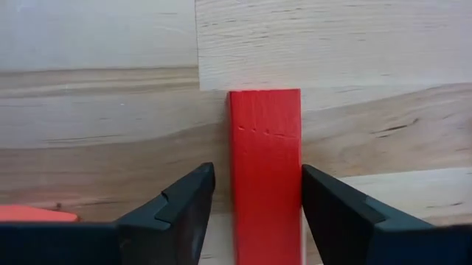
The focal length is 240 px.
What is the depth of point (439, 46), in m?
0.114
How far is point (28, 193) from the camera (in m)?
0.099
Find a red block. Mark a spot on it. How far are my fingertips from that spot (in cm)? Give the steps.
Where the fingertips would meet: at (259, 176), depth ~ 11.0 cm
Red block: at (266, 120), depth ~ 9.4 cm
Forward = object depth - fingertip depth = 9.4 - 11.0 = -1.6 cm
Right of the fingertips ~ 0.1 cm
Down from the fingertips ~ -2.5 cm
Straight-line distance = sqrt(forward**2 + right**2 + down**2) = sqrt((-1.6)**2 + 0.1**2 + (-2.5)**2) = 3.0 cm
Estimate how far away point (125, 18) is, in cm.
9.7
